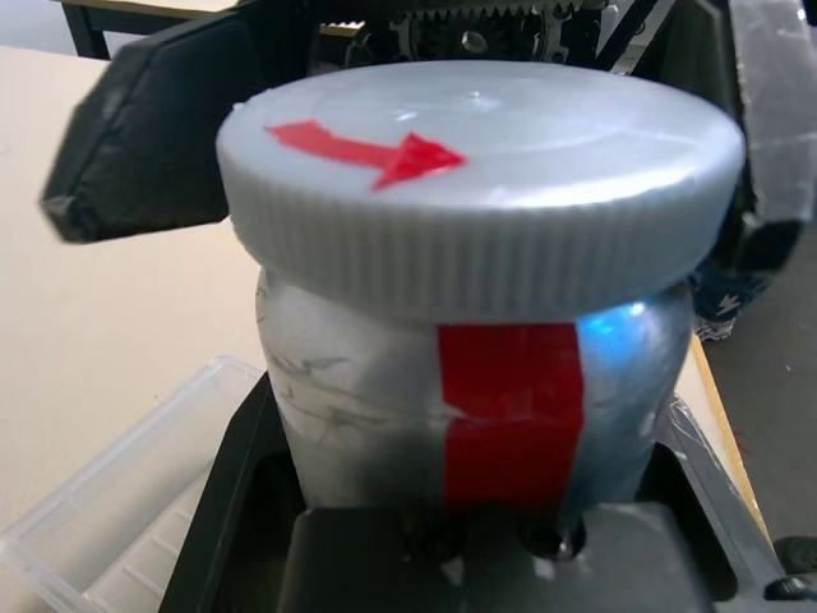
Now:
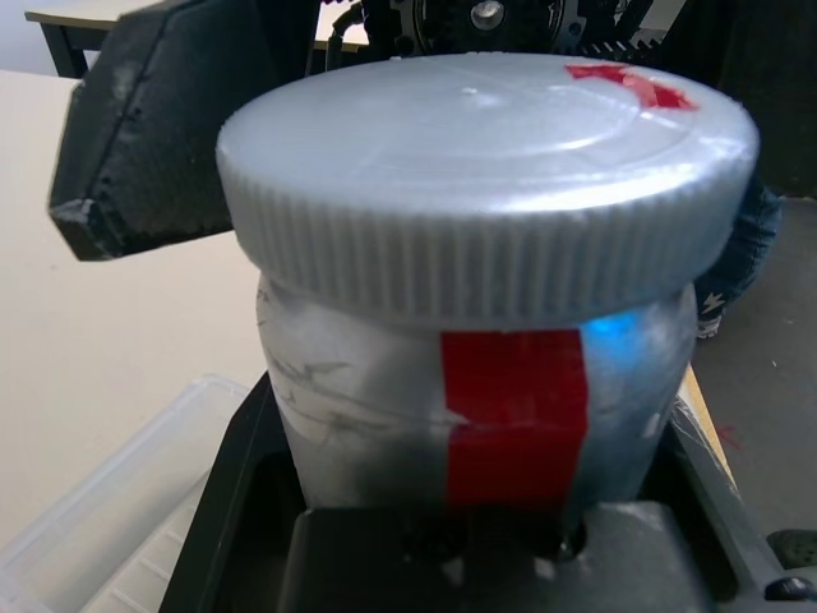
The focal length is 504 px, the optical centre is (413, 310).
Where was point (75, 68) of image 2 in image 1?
[95, 48]
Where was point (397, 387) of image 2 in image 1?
moved
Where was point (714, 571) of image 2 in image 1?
on the gripper
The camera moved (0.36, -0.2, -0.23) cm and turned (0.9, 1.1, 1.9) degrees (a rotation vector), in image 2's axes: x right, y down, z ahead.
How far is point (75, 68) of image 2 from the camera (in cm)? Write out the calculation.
Same point in image 1: (95, 48)
Lens distortion: small
Corrected for the turn = (95, 48) rotated by (-0.9, -1.1, -1.9) degrees = (75, 66)
Parallax in y = 66 − 68 = -2 px, too small to triangulate
Depth by eye ≈ 128.0 cm
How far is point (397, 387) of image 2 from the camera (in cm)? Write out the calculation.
Same point in image 1: it moved, so can't triangulate
Depth by eye ≈ 6.1 cm
